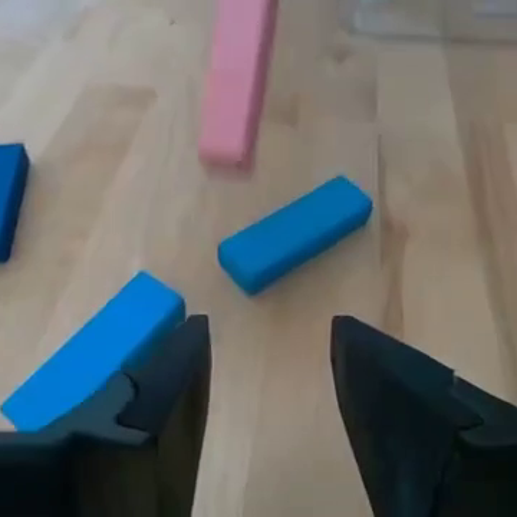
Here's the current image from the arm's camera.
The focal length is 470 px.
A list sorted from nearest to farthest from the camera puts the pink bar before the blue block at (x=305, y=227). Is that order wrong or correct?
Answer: Correct.
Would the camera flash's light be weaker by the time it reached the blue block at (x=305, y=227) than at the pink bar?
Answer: Yes.
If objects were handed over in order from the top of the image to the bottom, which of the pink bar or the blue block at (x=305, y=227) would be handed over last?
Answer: The blue block.
